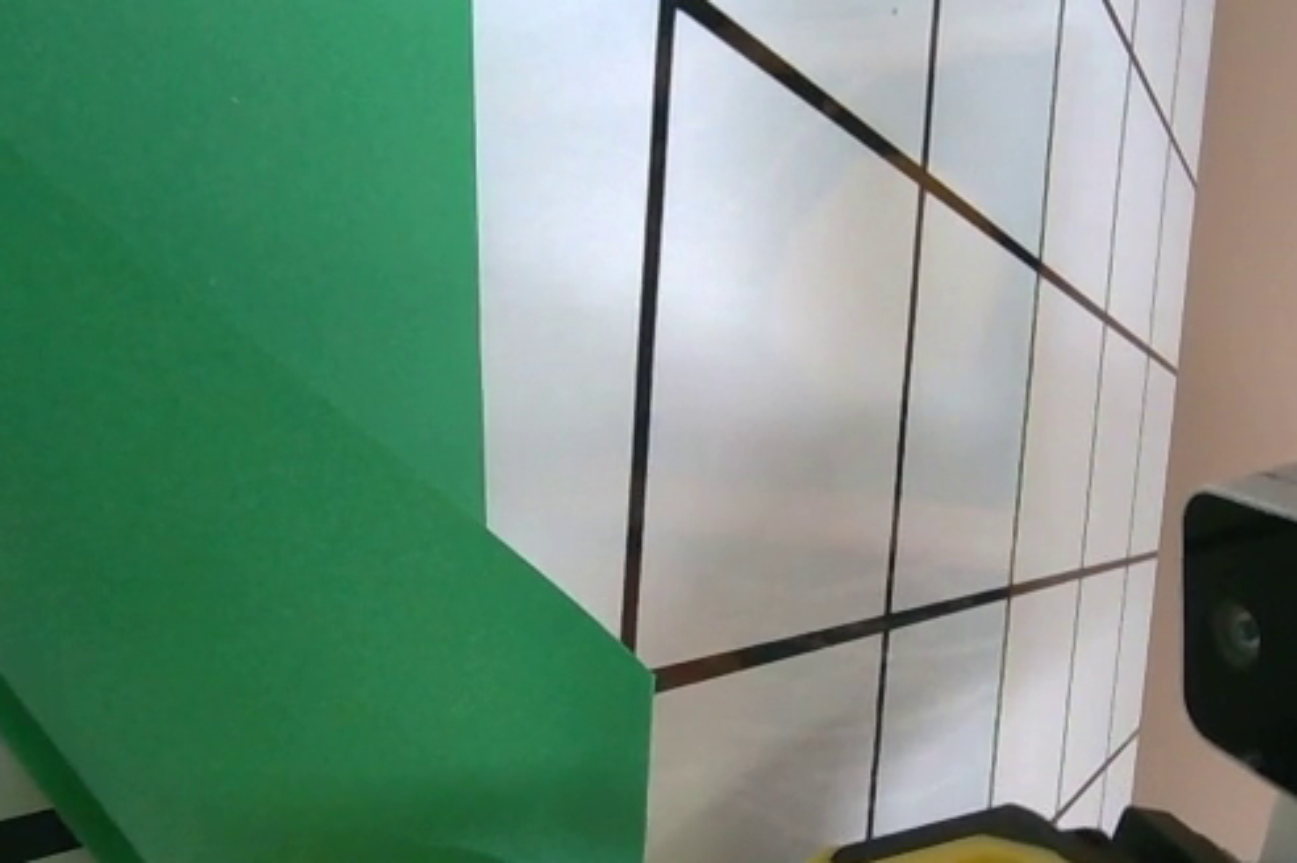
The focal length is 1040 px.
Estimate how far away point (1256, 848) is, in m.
0.613
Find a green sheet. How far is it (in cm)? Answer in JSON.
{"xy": [314, 714], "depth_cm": 8.3}
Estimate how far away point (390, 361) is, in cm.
11.1
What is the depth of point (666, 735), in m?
0.166
